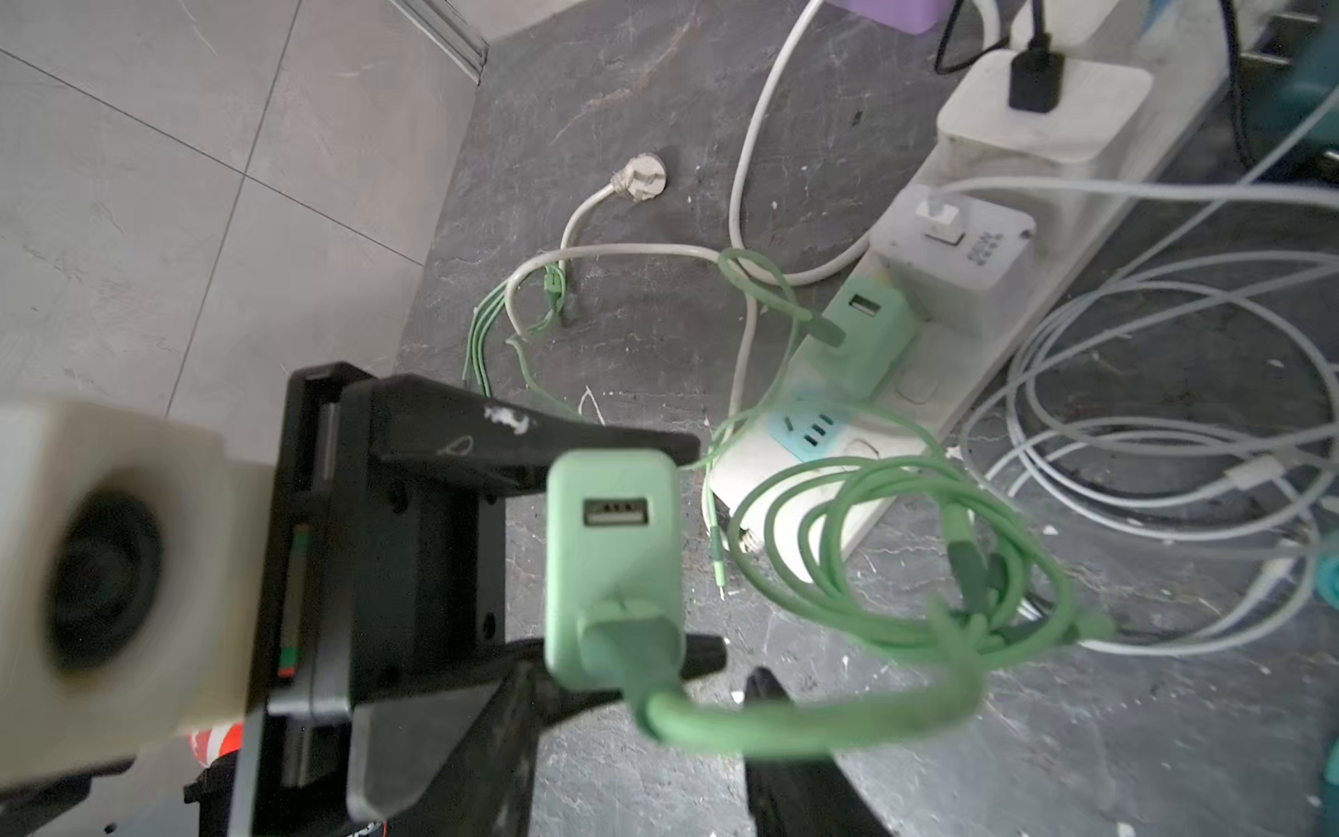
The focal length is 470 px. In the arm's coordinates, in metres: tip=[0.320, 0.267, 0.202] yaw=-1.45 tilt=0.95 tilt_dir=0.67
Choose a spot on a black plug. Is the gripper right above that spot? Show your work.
Black plug: at (1033, 79)
Spot straight below the gripper: (635, 687)
Offset right in the picture: about 0.101 m
Offset up in the picture: about 0.165 m
Picture right, in the arm's axes = (cos(yaw), sin(yaw)) = (cos(-1.45), sin(-1.45)) = (0.121, -0.993)
Picture up, in the arm's axes = (-sin(yaw), cos(yaw)) = (0.993, 0.121)
Move = offset right * picture right + offset up * picture up = 0.101 * (0.121, -0.993) + 0.165 * (0.993, 0.121) = (0.176, -0.080) m
Goal = tip + move = (0.320, 0.267) + (0.176, -0.080) = (0.496, 0.187) m
Distance to move = sqrt(0.176^2 + (-0.080)^2) = 0.193 m
Lined up (within 0.02 m)? 0.193 >= 0.02, so no
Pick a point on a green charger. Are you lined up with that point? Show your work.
Green charger: at (612, 552)
Spot straight below the gripper: (635, 687)
Offset right in the picture: about 0.005 m (measured in the arm's xy plane; from this camera angle, the point appears left of the landing spot)
Offset up in the picture: about 0.025 m
Picture right, in the arm's axes = (cos(yaw), sin(yaw)) = (cos(-1.45), sin(-1.45)) = (0.121, -0.993)
Picture up, in the arm's axes = (-sin(yaw), cos(yaw)) = (0.993, 0.121)
Move = offset right * picture right + offset up * picture up = 0.005 * (0.121, -0.993) + 0.025 * (0.993, 0.121) = (0.025, -0.002) m
Goal = tip + move = (0.320, 0.267) + (0.025, -0.002) = (0.345, 0.265) m
Distance to move = sqrt(0.025^2 + (-0.002)^2) = 0.025 m
Lined up (within 0.02 m)? 0.025 >= 0.02, so no
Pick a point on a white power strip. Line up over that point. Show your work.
White power strip: at (942, 391)
Spot straight below the gripper: (635, 687)
Offset right in the picture: about 0.059 m
Offset up in the picture: about 0.094 m
Picture right, in the arm's axes = (cos(yaw), sin(yaw)) = (cos(-1.45), sin(-1.45)) = (0.121, -0.993)
Picture up, in the arm's axes = (-sin(yaw), cos(yaw)) = (0.993, 0.121)
Move = offset right * picture right + offset up * picture up = 0.059 * (0.121, -0.993) + 0.094 * (0.993, 0.121) = (0.100, -0.047) m
Goal = tip + move = (0.320, 0.267) + (0.100, -0.047) = (0.420, 0.220) m
Distance to move = sqrt(0.100^2 + (-0.047)^2) = 0.110 m
Lined up before the move (within 0.02 m)? 0.110 >= 0.02, so no
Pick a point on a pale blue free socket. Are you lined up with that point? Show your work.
Pale blue free socket: at (811, 431)
Spot straight below the gripper: (635, 687)
Offset right in the picture: about -0.001 m
Offset up in the picture: about 0.087 m
Picture right, in the arm's axes = (cos(yaw), sin(yaw)) = (cos(-1.45), sin(-1.45)) = (0.121, -0.993)
Picture up, in the arm's axes = (-sin(yaw), cos(yaw)) = (0.993, 0.121)
Move = offset right * picture right + offset up * picture up = -0.001 * (0.121, -0.993) + 0.087 * (0.993, 0.121) = (0.086, 0.012) m
Goal = tip + move = (0.320, 0.267) + (0.086, 0.012) = (0.406, 0.279) m
Distance to move = sqrt(0.086^2 + 0.012^2) = 0.087 m
Lined up (within 0.02 m)? 0.087 >= 0.02, so no
